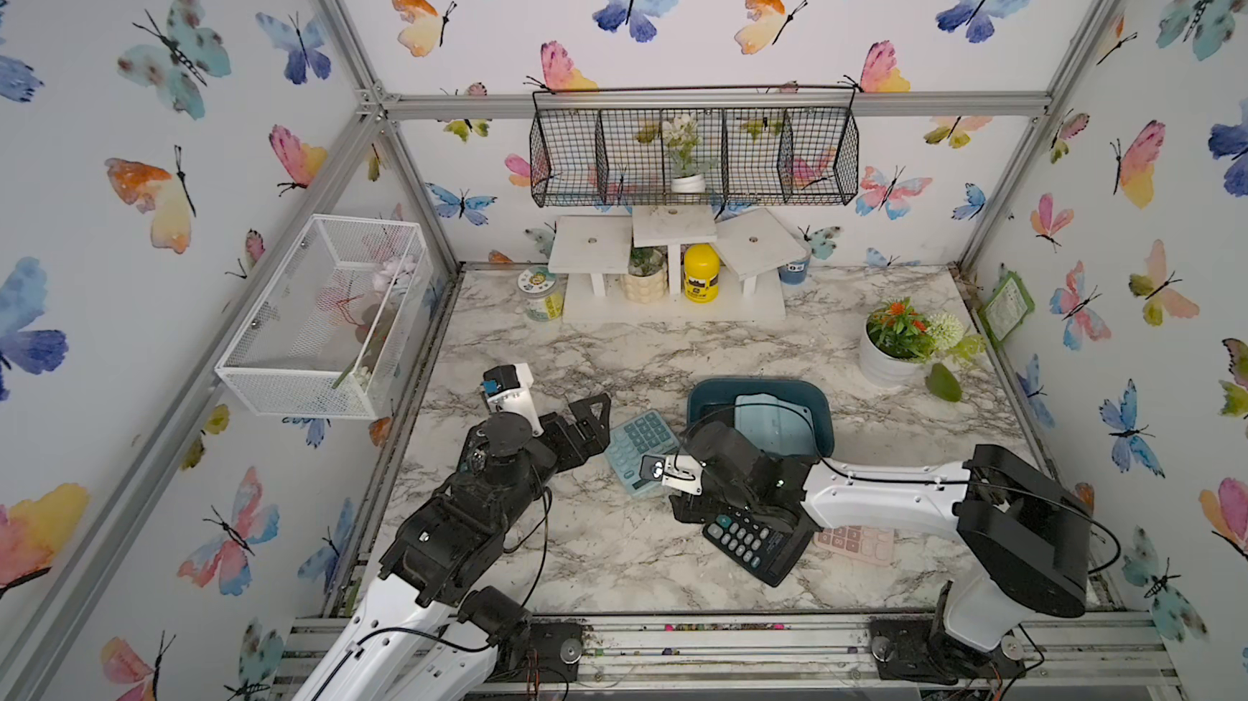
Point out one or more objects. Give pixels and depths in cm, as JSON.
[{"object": "cream bumpy plant pot", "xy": [647, 274], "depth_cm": 113.0}, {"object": "blue can", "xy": [794, 273], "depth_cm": 117.4}, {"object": "sunflower seed can", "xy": [545, 291], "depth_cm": 108.0}, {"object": "white wooden riser shelf", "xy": [691, 265], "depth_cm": 108.7}, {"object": "yellow plastic jar", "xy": [701, 260], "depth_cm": 107.7}]
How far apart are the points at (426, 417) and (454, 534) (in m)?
0.558
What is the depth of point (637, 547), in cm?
84.7
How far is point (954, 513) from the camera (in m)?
0.472
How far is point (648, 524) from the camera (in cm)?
86.9
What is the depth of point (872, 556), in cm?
82.8
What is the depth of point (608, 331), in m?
1.125
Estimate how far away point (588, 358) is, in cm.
107.7
